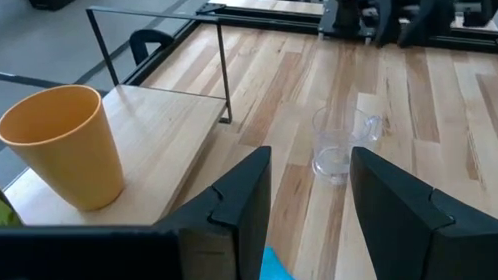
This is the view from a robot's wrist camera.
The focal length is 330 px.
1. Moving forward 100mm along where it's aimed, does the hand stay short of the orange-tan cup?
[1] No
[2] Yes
2
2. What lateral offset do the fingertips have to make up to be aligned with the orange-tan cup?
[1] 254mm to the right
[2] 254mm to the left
2
